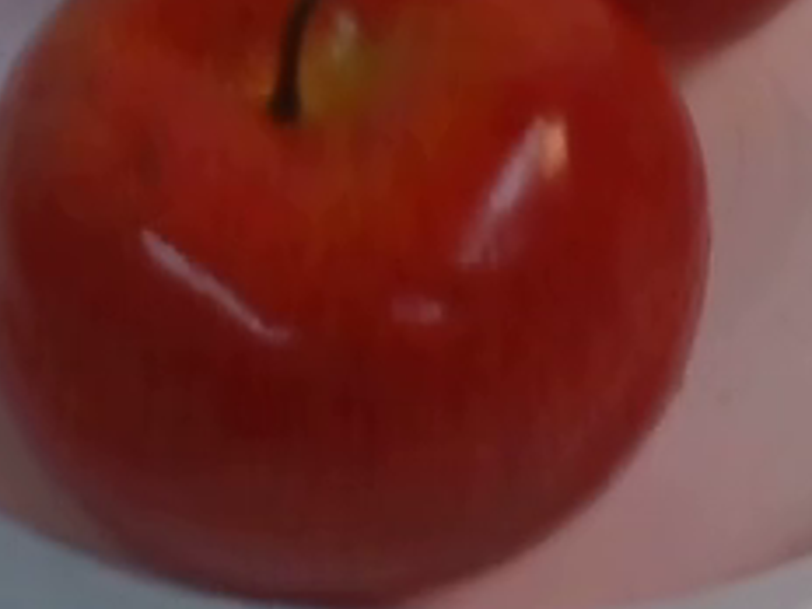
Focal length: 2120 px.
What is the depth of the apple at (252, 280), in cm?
22.9
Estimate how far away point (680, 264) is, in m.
0.224
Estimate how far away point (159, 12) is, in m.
0.228
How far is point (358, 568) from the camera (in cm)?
22.1
